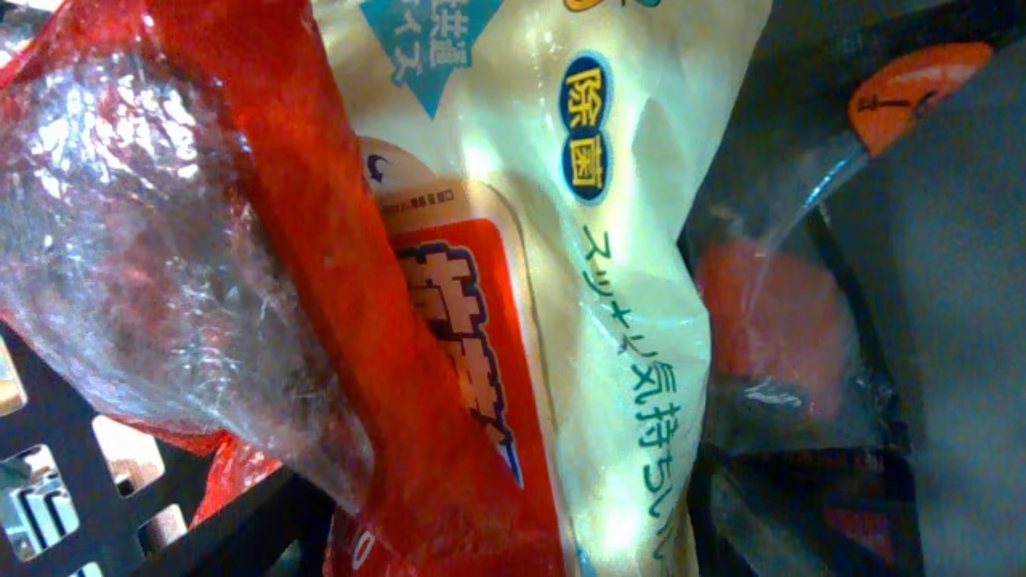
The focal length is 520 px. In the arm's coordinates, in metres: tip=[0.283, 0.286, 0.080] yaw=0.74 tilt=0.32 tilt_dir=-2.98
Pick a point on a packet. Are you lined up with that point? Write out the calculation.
Packet: pixel (539, 109)
Where the gripper would land: (508, 473)
Error right in the picture ~ 0.005 m
Error up in the picture ~ 0.063 m
Picture right, in the arm's axes = (cos(yaw), sin(yaw)) = (cos(0.74), sin(0.74)) = (0.738, 0.674)
Picture up, in the arm's axes = (-sin(yaw), cos(yaw)) = (-0.674, 0.738)
Move = error right * picture right + error up * picture up = 0.005 * (0.738, 0.674) + 0.063 * (-0.674, 0.738) = (-0.039, 0.050) m
New position = tip + move = (0.283, 0.286) + (-0.039, 0.050) = (0.244, 0.336) m
Length of the move = sqrt((-0.039)**2 + 0.050**2) = 0.063 m
Lined up (within 0.02 m)? 0.063 >= 0.02, so no
